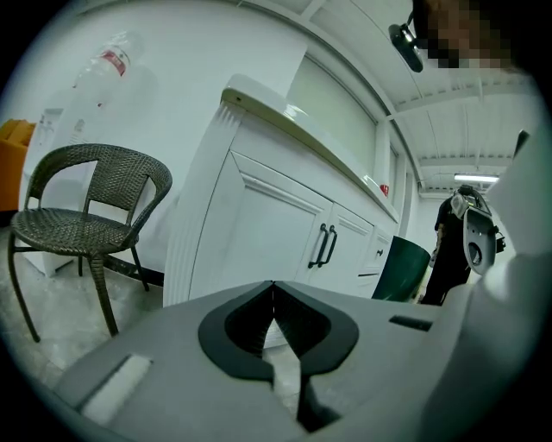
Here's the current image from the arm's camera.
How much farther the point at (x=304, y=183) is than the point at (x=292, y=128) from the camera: 54 millimetres.
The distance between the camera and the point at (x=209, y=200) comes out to 209 millimetres.
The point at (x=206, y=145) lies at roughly 192 millimetres from the camera.
